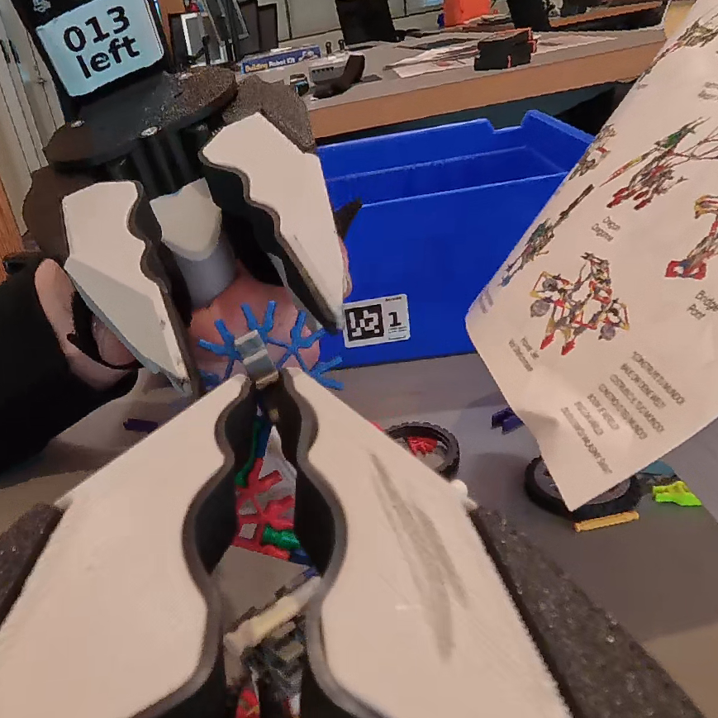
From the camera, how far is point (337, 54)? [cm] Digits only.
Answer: 112
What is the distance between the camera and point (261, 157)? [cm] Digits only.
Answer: 21
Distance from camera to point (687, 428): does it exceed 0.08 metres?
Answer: Yes.
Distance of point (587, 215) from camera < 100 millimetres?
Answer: No.
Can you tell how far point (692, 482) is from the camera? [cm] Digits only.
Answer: 25
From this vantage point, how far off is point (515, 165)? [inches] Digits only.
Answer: 23
